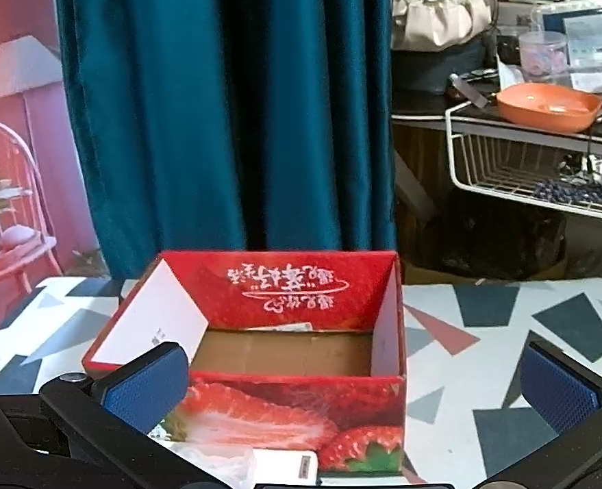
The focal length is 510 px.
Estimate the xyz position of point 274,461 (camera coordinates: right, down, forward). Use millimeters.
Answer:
(-28, 201, 447)

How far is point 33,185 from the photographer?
3.504ft

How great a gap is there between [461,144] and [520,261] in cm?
38.9

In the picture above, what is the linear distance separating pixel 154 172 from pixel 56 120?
53.0cm

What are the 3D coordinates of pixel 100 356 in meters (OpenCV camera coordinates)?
(-0.202, 0.112, 0.478)

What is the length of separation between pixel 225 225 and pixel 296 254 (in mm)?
192

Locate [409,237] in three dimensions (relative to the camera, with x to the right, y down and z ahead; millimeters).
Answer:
(238, -14, 1114)

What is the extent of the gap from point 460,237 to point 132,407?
3.335ft

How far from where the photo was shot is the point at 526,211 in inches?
42.16

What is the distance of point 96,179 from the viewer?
28.75 inches

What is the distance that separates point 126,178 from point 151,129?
0.10 m

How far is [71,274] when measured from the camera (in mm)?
1201

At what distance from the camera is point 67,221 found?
1.16 m

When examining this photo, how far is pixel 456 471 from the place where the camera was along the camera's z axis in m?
0.45

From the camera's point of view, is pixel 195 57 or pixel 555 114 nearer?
pixel 555 114

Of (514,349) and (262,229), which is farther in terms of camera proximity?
(262,229)

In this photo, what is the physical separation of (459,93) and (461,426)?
1.680ft

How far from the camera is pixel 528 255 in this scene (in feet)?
3.35

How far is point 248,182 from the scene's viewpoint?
2.484 ft

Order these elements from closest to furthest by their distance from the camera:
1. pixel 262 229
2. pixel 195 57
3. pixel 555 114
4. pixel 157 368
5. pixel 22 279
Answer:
pixel 157 368
pixel 555 114
pixel 195 57
pixel 262 229
pixel 22 279

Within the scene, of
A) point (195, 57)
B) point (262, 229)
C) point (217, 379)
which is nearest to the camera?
point (217, 379)

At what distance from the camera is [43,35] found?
98.1 centimetres
